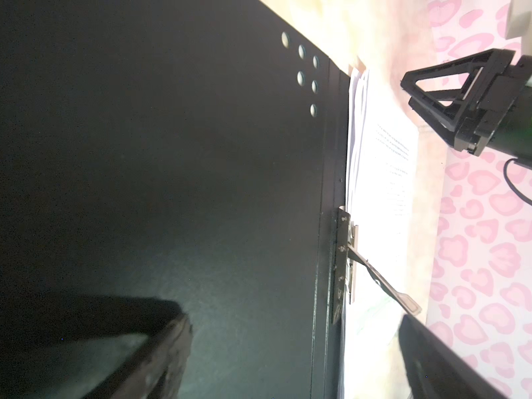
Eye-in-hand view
How far must the arm move sideways so the gripper is aligned with the metal clip at pixel [344, 263]?
(A) 5 cm left
(B) 5 cm right
(B) 5 cm right
what is distance of the metal clip at pixel [344, 263] to the camera
(A) 9 cm
(B) 19 cm
(C) 40 cm
(B) 19 cm
